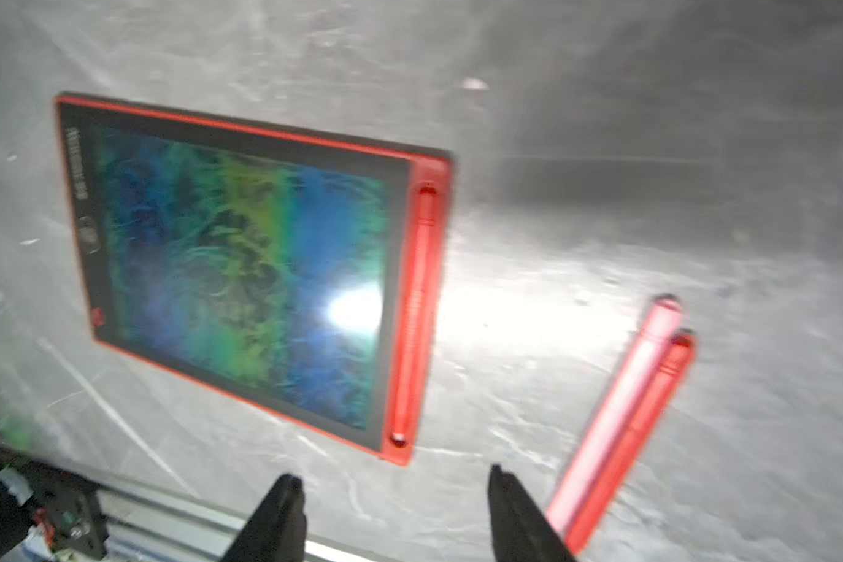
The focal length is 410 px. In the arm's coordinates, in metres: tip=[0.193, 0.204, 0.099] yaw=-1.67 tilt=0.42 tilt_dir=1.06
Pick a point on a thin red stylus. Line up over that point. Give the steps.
Thin red stylus: pixel (678, 359)
Where the gripper would land: (457, 326)
Error right in the picture ~ 0.081 m
Error up in the picture ~ 0.001 m
Picture right, in the arm's axes = (cos(yaw), sin(yaw)) = (cos(-1.67), sin(-1.67)) = (-0.099, -0.995)
Picture up, in the arm's axes = (-sin(yaw), cos(yaw)) = (0.995, -0.099)
Move = error right * picture right + error up * picture up = 0.081 * (-0.099, -0.995) + 0.001 * (0.995, -0.099) = (-0.007, -0.081) m
Target = tip + move = (0.193, 0.204) + (-0.007, -0.081) = (0.186, 0.123) m
Length of the move = sqrt((-0.007)**2 + (-0.081)**2) = 0.081 m
Lined up before moving (within 0.02 m)? 0.081 >= 0.02, so no
